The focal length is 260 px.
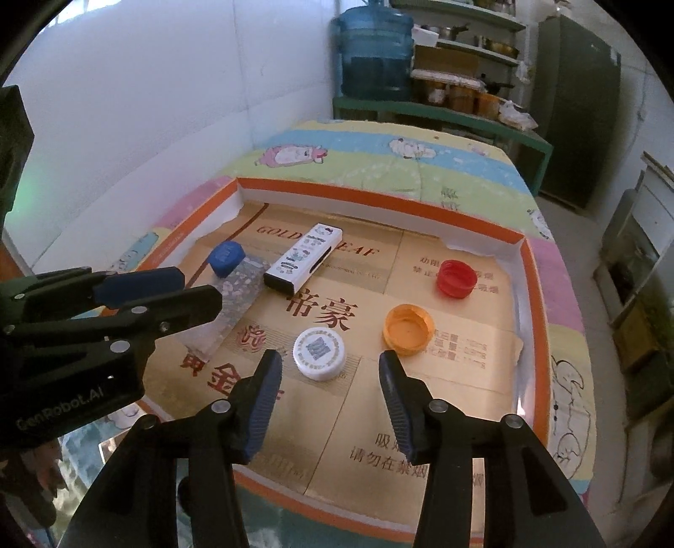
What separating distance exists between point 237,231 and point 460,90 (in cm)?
91.7

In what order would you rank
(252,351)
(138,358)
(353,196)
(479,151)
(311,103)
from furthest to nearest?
(311,103) → (479,151) → (353,196) → (252,351) → (138,358)

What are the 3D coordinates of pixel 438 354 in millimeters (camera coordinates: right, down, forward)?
(65, 40, 147)

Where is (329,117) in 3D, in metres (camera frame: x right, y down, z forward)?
(-0.010, -0.588, 0.754)

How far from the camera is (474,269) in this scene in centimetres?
19.2

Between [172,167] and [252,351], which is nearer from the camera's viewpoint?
[252,351]

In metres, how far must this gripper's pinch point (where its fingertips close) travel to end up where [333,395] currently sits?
0.024

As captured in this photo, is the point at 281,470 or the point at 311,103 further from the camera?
the point at 311,103

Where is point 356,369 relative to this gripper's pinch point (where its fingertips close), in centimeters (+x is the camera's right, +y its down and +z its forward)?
(1.2, 1.0, 1.5)

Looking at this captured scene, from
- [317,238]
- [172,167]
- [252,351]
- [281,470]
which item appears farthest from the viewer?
[172,167]

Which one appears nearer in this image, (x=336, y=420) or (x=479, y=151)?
(x=336, y=420)

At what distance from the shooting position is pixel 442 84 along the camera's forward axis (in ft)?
2.083

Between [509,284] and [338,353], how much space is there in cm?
15.2

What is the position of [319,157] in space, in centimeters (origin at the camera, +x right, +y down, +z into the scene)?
(-1.9, -20.1, 36.1)

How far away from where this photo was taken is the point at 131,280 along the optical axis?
4.40 inches

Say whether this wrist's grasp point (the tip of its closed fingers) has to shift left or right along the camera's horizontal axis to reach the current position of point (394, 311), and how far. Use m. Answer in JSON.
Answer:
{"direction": "right", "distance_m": 0.036}

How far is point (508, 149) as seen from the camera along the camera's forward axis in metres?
1.362

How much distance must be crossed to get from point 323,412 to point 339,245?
135mm

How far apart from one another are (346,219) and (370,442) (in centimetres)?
19.1

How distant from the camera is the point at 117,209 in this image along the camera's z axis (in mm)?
224

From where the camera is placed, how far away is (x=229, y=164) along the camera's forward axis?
39.5 cm

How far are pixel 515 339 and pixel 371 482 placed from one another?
0.132 meters

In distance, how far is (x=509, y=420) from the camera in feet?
0.206

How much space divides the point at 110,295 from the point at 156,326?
5.1 cm

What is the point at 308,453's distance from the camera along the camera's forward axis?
0.116 m

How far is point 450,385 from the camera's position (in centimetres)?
13.4

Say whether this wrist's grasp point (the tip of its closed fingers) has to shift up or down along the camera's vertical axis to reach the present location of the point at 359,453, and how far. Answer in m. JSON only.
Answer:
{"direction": "down", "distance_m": 0.049}
